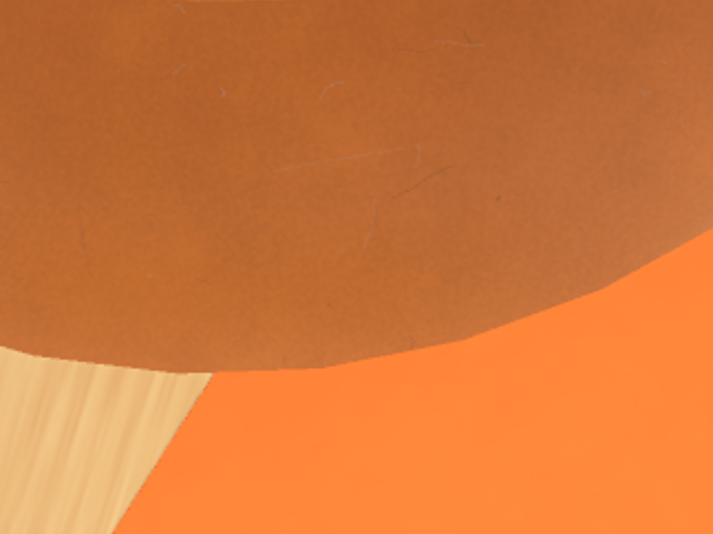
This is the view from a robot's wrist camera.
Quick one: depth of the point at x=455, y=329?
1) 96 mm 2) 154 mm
2

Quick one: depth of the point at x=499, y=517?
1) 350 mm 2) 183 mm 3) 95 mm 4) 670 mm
2

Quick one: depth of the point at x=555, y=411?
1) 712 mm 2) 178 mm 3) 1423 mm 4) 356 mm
2

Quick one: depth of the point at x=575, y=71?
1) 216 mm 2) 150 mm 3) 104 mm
2

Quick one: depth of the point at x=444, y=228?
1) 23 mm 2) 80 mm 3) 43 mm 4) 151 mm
4

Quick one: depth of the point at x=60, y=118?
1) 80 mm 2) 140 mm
2

